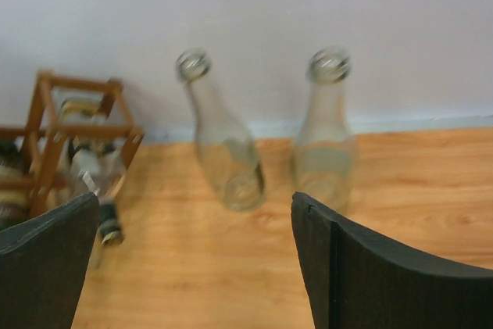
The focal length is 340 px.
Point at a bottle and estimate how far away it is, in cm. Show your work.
Pixel: (228, 156)
Edge pixels: (195, 138), (241, 122)
Span in the image = √((241 − 195)² + (138 − 122)²) = 49 px
True span ≈ 6.2 cm
Depth = focal length × true span ÷ span in the image = 340 × 6.2 ÷ 49 = 43.0 cm
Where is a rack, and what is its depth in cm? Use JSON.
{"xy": [41, 180], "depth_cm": 45.1}
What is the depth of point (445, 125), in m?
0.540
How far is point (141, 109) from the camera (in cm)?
62.1
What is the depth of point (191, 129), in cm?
65.9
